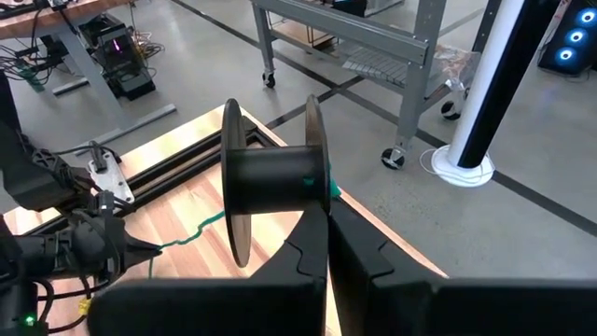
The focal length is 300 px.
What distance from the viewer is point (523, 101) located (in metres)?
1.94

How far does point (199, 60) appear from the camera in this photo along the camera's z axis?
2.75m

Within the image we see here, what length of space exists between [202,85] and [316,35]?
110.7 centimetres

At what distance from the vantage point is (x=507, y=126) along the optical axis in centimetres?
179.4

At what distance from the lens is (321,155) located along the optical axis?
0.12 meters

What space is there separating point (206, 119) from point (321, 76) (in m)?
1.73

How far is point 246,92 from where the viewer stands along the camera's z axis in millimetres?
2293

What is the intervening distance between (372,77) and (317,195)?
4.697 ft

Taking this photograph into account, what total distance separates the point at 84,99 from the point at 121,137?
0.74m

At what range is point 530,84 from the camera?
2.06m

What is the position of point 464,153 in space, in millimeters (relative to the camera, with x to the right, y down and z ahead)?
(827, -60, 1483)

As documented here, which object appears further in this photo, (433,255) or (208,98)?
(208,98)

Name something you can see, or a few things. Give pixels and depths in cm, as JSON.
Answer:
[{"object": "black spool", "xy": [276, 177], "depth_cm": 11.8}]

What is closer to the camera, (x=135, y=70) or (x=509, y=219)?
(x=509, y=219)

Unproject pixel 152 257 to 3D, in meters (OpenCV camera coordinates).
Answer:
(-0.229, 0.145, 0.475)

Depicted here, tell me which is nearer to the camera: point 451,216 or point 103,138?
point 451,216

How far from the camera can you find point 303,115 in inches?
80.25

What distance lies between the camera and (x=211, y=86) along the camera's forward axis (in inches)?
95.23
